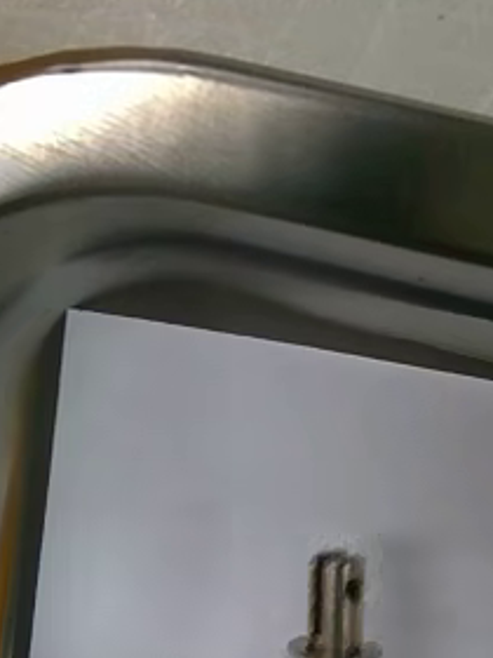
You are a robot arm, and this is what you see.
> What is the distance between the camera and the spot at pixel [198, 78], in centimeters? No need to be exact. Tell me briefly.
Somewhere near 8 cm.
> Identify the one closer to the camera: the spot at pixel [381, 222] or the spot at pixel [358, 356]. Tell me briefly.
The closer one is the spot at pixel [381, 222].
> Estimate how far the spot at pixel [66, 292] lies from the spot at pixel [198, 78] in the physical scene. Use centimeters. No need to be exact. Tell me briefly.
approx 3 cm
